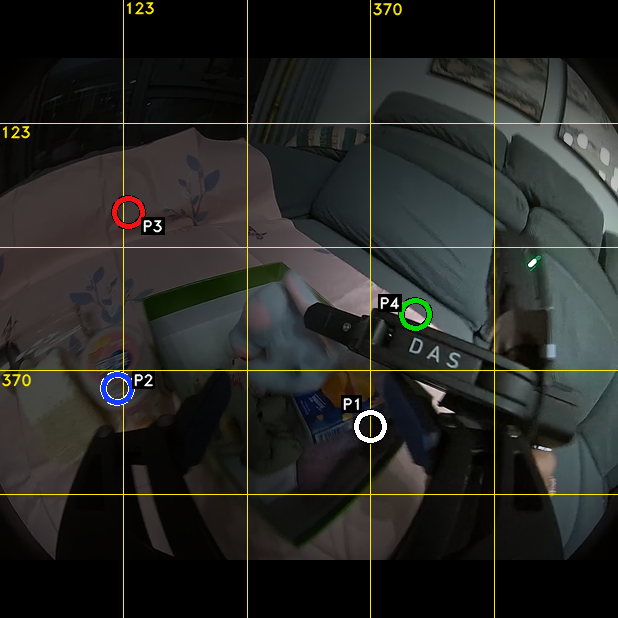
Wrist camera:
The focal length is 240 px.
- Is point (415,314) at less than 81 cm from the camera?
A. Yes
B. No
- A.
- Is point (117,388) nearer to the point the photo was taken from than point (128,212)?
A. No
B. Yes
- B.
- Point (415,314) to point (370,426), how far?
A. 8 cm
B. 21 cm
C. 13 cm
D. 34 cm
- D.
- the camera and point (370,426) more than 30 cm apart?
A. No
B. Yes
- A.
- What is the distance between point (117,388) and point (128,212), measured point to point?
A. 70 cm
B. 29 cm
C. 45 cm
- C.
